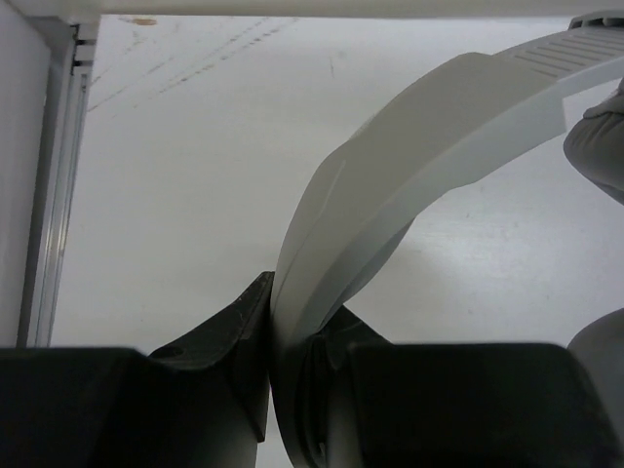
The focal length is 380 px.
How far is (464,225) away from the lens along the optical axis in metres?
0.409

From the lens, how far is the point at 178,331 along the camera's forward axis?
0.413 m

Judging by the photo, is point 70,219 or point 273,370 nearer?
point 273,370

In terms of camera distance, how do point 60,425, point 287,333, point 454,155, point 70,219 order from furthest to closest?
1. point 70,219
2. point 287,333
3. point 454,155
4. point 60,425

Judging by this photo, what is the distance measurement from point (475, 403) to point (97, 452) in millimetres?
30

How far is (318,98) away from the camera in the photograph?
43.8 cm

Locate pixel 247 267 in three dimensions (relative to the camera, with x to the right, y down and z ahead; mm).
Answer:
(-74, 31, 418)

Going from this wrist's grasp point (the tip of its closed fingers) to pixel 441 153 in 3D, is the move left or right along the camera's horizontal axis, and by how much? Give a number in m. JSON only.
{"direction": "right", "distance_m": 0.029}

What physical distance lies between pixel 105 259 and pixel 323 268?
423 millimetres

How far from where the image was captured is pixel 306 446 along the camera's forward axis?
9.8 centimetres

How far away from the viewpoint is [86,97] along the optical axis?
0.469 metres

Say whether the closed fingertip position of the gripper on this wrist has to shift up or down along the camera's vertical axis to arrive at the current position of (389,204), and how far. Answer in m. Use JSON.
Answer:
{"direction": "up", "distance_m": 0.023}

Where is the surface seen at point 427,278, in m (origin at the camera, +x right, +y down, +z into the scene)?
(0.120, 0.041, 0.404)

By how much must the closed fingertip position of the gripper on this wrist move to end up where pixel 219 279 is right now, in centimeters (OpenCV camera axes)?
(-9.8, 2.7, 26.9)

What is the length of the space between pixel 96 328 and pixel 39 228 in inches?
7.13

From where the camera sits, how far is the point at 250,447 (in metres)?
0.075

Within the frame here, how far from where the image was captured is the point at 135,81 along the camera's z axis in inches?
17.95

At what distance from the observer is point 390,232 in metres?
0.074

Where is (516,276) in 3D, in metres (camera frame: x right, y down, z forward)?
(0.212, 0.039, 0.399)

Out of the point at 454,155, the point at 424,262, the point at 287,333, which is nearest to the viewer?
the point at 454,155

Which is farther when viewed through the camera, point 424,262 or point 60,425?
point 424,262

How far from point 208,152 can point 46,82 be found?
29.2 cm

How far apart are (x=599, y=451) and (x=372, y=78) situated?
458mm

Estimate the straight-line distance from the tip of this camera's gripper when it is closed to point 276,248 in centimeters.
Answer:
27.2

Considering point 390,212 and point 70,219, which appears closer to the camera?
point 390,212

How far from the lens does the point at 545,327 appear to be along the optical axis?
1.280 ft

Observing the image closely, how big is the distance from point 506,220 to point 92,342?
472 mm
